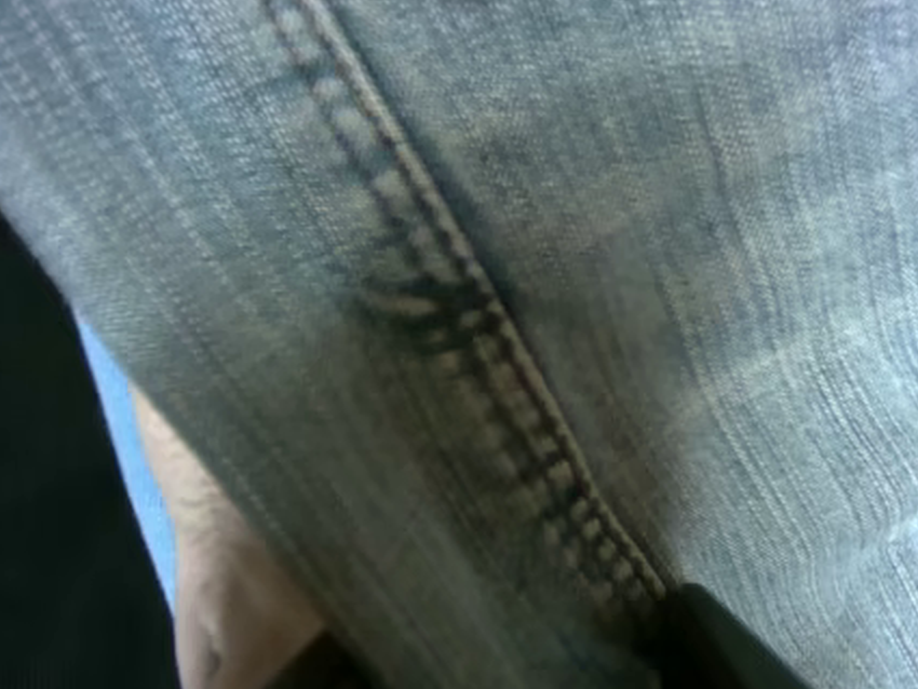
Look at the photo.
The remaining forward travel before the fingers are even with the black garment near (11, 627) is 1.3 centimetres.
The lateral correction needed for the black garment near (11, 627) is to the left.
